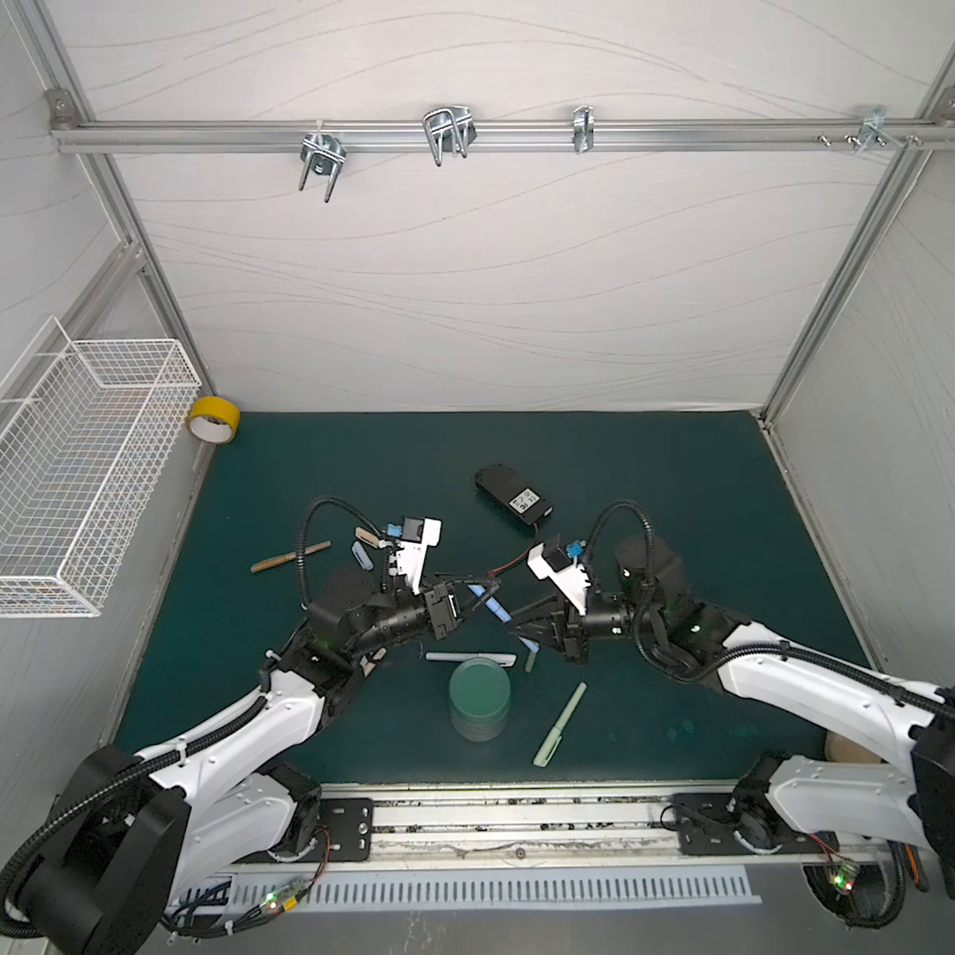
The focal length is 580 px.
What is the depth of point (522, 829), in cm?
76.5
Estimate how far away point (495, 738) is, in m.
0.82
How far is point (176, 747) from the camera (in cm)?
45.9
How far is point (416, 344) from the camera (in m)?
1.13
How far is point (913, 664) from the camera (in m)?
0.90
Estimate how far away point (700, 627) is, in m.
0.63
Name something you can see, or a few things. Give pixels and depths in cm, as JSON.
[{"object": "pale blue white pen", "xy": [507, 660], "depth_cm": 89.1}, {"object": "green lidded round container", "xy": [480, 690], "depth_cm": 76.5}, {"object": "aluminium base rail", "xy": [616, 821], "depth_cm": 77.1}, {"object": "black battery box", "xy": [499, 483], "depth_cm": 110.4}, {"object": "yellow tape roll", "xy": [209, 422], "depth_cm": 122.9}, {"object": "metal u-bolt clamp", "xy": [329, 154], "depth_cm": 81.4}]
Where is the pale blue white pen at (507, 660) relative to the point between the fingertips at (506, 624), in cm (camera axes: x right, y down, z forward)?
0.9, 9.2, 14.0
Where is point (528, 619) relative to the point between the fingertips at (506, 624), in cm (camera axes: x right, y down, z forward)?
2.6, -1.4, -3.0
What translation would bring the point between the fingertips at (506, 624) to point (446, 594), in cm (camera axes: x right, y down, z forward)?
-7.5, -5.1, -5.8
